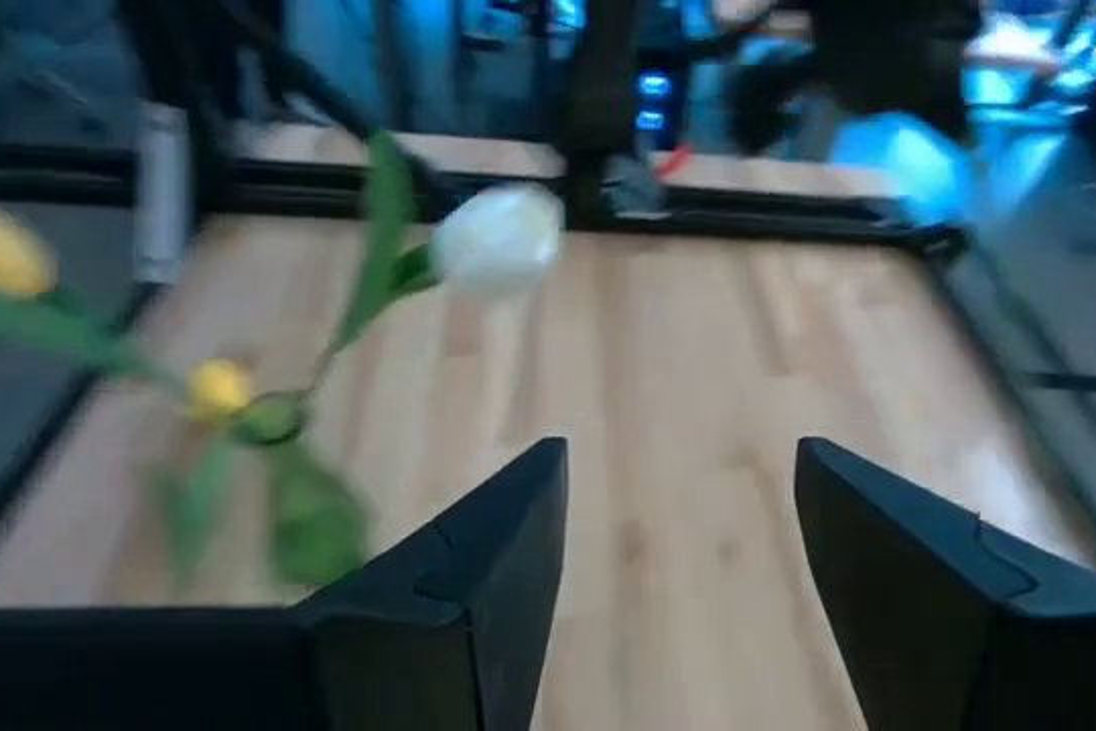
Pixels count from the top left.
Q1. Filling the blank in 'the yellow bud seen at (218, 382) is to the ___ of the white bud seen at (492, 242)', which word makes it true, left or right?
Options: left | right
A1. left

Q2. From the camera's viewpoint, would 'go right of the white bud seen at (492, 242)' be a good hint for finding the yellow bud seen at (218, 382)?
Options: no | yes
A2. no

Q3. If the yellow bud seen at (218, 382) and the white bud seen at (492, 242) were towed in a line straight toward the camera, would the white bud seen at (492, 242) be in front?
Options: no | yes
A3. yes

